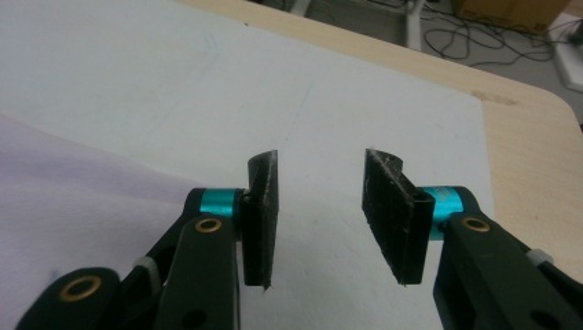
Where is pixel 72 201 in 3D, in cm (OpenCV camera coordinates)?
(-10.2, 1.7, 13.8)

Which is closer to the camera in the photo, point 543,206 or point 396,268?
point 396,268

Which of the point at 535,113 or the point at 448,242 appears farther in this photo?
the point at 535,113

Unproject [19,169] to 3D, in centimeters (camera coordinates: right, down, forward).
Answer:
(-13.2, 0.3, 14.4)

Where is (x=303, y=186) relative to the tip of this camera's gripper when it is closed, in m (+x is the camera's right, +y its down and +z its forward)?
(-0.002, 0.005, 0.048)

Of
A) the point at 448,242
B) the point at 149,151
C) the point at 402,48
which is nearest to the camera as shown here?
the point at 448,242

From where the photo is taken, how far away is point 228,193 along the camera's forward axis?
8.0cm

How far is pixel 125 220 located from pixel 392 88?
0.628 ft

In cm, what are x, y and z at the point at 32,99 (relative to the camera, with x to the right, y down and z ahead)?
(-14.9, -3.7, 17.1)

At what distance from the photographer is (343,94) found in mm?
210

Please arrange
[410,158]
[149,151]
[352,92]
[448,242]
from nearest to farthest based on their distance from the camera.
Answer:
[448,242], [149,151], [410,158], [352,92]

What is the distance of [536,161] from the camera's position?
0.219 metres

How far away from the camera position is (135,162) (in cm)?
15.5

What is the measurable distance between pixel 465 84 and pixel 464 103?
0.060 meters

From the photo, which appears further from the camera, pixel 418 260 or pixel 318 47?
pixel 318 47

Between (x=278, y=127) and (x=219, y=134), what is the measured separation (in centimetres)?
3.6

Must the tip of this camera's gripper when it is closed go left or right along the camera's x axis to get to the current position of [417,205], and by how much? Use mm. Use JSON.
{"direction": "right", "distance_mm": 21}

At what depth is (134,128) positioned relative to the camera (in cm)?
16.8

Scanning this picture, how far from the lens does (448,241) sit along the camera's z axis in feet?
0.225

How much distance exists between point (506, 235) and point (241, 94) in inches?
6.54

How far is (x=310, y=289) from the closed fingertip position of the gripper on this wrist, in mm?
50

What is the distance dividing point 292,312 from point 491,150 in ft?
0.629

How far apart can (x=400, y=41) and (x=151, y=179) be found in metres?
1.619

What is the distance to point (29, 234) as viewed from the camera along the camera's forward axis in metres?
0.127

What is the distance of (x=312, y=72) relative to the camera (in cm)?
22.0

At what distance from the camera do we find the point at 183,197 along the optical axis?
0.482 ft

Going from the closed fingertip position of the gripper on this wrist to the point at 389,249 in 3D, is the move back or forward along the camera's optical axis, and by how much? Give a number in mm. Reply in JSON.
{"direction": "back", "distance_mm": 29}
